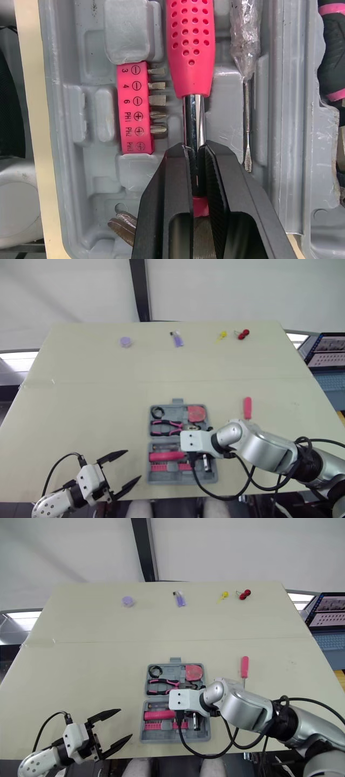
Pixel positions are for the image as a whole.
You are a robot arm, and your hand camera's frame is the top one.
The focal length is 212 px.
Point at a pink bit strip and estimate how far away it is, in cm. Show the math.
Location: (134, 107)
Edges: (130, 63), (138, 153)
Apparent span = sqrt((138 - 130)^2 + (153 - 63)^2) = 90 px
Physical span: about 4.7 cm
Distance from the camera = focal length * physical span / apparent span = 212 * 4.7 / 90 = 11.1 cm
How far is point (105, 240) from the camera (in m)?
0.120
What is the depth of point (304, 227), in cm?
11.0
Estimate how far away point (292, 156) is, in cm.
10.6
